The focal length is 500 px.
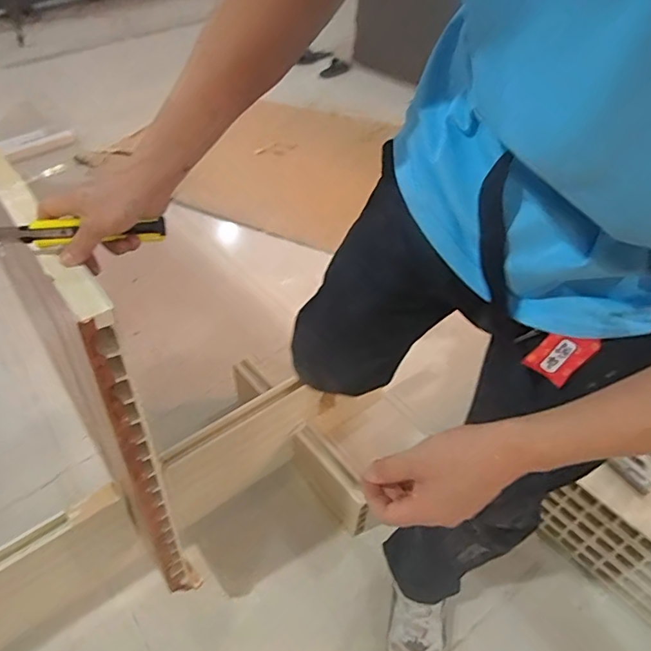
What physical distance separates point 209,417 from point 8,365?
2.235 feet

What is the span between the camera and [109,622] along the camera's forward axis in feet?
3.177

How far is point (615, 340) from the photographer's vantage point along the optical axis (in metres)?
0.540

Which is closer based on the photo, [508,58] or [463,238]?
[508,58]

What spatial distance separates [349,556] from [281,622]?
8.07 inches

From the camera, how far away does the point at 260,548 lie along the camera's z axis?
1.097 meters

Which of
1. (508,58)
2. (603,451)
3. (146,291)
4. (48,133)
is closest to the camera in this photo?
(508,58)

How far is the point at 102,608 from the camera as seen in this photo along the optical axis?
981 millimetres

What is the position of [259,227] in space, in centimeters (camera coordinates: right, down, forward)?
(-28.4, -41.1, 205.8)

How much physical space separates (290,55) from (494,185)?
8.28 inches

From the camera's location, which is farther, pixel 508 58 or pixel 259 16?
pixel 259 16

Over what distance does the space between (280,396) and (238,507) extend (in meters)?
0.316

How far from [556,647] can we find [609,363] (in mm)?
833

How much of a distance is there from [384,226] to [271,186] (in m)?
1.649

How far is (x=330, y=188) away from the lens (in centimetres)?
223.6

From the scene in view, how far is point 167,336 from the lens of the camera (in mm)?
1563

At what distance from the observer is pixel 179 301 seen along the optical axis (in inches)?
66.34

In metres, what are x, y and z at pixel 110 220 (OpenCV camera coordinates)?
(-0.212, -0.104, 0.469)

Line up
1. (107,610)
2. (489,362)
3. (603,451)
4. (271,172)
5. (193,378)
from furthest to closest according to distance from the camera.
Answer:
1. (271,172)
2. (193,378)
3. (107,610)
4. (489,362)
5. (603,451)

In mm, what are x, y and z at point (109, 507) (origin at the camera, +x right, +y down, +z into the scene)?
(-401, 334, 874)

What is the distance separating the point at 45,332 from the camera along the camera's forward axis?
127.4cm

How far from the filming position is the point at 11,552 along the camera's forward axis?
0.798 meters

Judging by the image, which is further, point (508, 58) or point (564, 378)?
point (564, 378)
